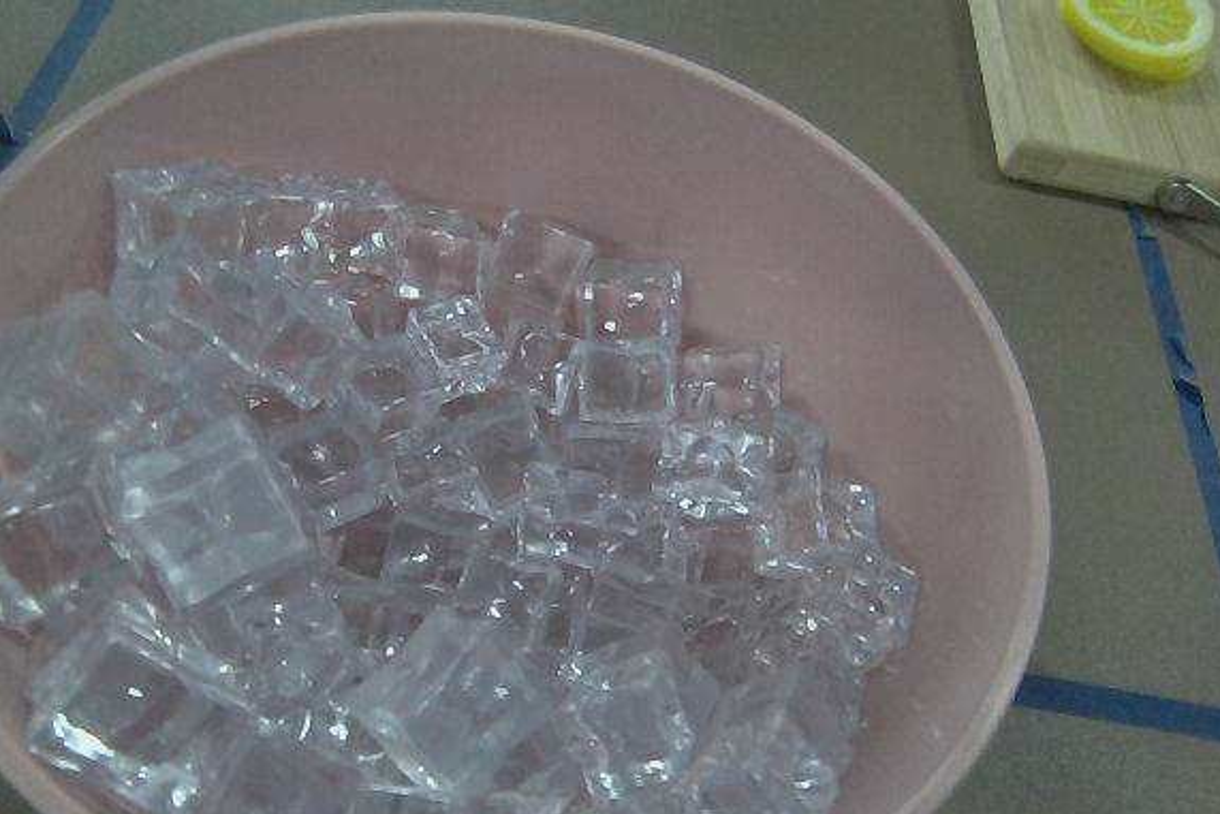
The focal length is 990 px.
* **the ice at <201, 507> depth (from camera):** 0.171 m.
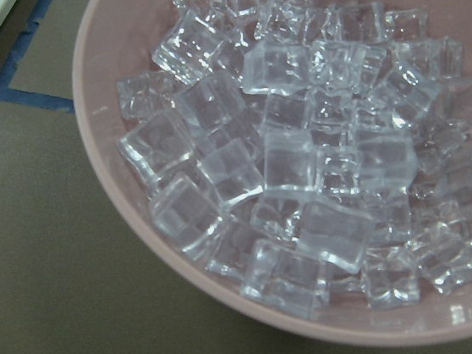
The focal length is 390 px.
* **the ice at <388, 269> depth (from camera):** 0.153 m.
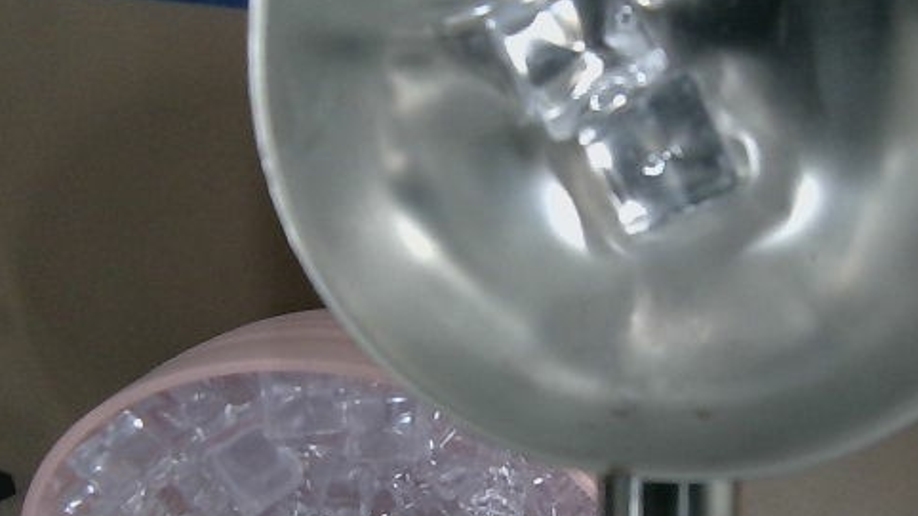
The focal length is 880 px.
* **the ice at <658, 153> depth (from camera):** 0.137 m.
